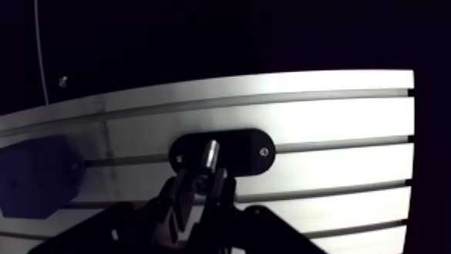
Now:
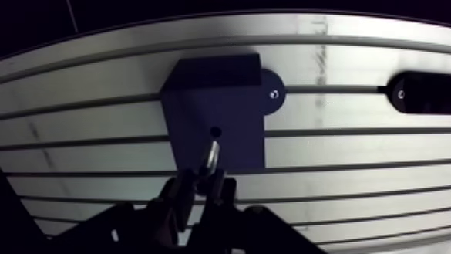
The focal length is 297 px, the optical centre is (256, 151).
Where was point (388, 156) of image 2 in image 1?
hidden
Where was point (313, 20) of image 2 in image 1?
[94, 101]
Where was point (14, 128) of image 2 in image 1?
out of view
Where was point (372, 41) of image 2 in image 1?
[147, 111]
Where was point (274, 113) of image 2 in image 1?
[83, 185]
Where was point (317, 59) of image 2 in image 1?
[102, 134]
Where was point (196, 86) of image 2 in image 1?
[2, 150]
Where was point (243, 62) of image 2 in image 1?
[46, 138]
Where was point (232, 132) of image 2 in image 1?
[20, 185]
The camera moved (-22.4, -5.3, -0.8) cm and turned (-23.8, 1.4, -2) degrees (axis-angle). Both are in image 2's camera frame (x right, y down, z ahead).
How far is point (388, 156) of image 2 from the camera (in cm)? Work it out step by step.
In image 1: hidden, so can't triangulate
Estimated depth ~ 32.7 cm
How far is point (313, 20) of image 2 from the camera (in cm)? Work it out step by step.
In image 1: (94, 101)
Lens distortion: too large to triangulate
Estimated depth ~ 23.5 cm
